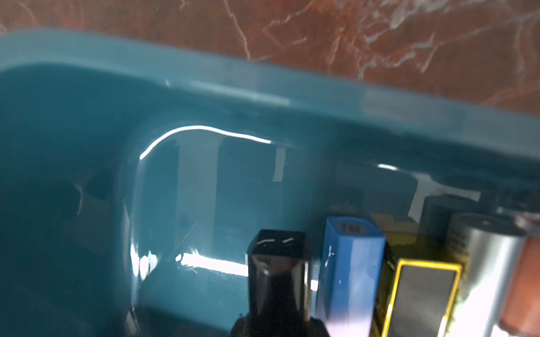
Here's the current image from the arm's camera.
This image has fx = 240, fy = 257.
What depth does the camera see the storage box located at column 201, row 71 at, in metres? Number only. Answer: 0.044
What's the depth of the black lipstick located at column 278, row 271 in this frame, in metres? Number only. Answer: 0.066
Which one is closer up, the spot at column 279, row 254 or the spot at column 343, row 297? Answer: spot at column 279, row 254
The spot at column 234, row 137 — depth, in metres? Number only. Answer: 0.109
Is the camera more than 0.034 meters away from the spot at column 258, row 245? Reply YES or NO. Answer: YES
